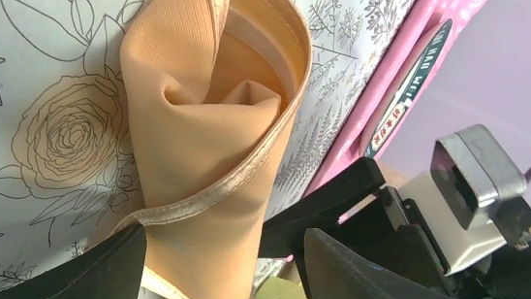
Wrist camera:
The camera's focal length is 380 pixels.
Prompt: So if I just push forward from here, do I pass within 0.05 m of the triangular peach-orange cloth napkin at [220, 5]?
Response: no

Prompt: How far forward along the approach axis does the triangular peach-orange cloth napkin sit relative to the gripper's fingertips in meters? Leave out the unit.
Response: 0.029

